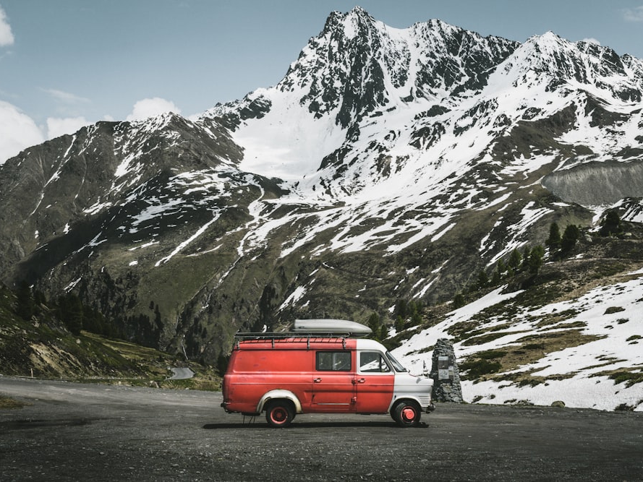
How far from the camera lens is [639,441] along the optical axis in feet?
66.0

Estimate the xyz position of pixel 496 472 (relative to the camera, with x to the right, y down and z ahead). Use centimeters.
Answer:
(384, 507, 1402)

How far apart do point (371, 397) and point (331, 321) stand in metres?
3.29

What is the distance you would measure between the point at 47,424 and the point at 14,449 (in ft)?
23.6

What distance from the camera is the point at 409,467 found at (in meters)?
14.7

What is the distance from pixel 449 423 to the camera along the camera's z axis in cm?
2672

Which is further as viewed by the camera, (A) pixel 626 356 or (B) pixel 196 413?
(A) pixel 626 356

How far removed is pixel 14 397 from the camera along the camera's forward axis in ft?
115

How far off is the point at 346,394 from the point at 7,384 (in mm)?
29001

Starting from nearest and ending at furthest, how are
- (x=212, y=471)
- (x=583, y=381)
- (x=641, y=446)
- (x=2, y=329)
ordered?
1. (x=212, y=471)
2. (x=641, y=446)
3. (x=583, y=381)
4. (x=2, y=329)

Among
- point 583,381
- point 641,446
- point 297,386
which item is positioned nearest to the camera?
point 641,446

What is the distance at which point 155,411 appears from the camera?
32332mm

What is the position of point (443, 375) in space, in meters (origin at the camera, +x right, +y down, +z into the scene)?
(8.71, 9.65, 45.88)

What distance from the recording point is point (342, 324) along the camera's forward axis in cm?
2557

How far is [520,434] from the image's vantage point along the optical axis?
74.4 ft

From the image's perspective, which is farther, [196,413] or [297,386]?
[196,413]

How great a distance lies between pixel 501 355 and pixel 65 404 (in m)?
51.6

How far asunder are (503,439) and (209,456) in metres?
9.99

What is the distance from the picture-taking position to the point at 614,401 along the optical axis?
3848 cm

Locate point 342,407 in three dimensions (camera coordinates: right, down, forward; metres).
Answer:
(0.80, 6.35, 24.34)

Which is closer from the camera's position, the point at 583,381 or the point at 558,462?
the point at 558,462

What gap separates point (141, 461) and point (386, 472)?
227 inches

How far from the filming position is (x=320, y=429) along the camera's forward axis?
23.4 meters
